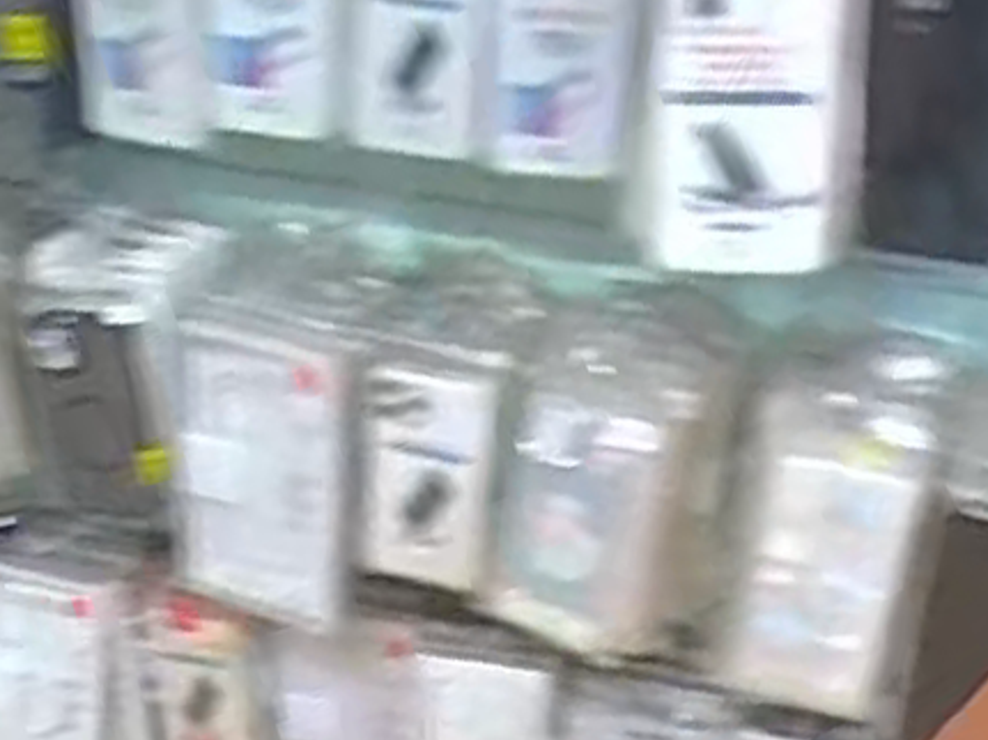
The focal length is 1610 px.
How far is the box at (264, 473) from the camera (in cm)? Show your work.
Endpoints: (266, 332), (258, 614)
Physical span ≈ 17.7 cm
Apparent span = √((266 − 258)² + (614 − 332)²) = 282 px
Depth = focal length × physical span ÷ apparent span = 1610 × 17.7 ÷ 282 = 101.1 cm
